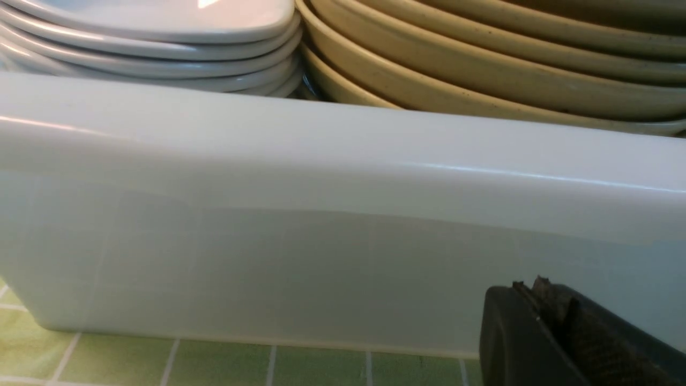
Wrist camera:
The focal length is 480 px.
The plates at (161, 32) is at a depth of 0.184 m.
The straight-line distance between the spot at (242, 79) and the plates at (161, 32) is 0.037 m.
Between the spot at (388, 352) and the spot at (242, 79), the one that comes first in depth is the spot at (242, 79).
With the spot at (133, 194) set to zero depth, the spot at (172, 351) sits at 0.079 m.
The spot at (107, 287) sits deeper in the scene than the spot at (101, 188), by 0.051 m.
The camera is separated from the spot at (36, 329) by 0.232 m.
